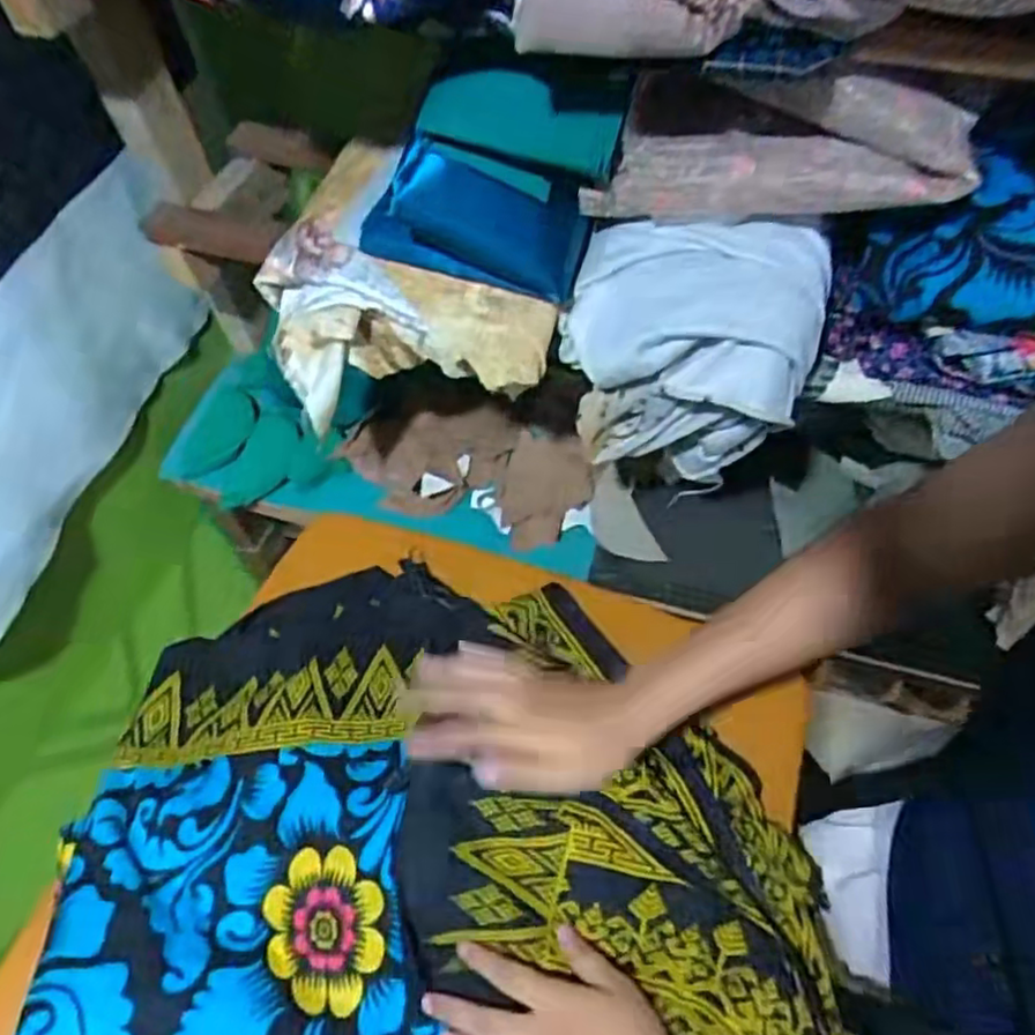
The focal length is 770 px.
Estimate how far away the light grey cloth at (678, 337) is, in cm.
58.7
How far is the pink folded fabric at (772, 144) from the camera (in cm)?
49.2
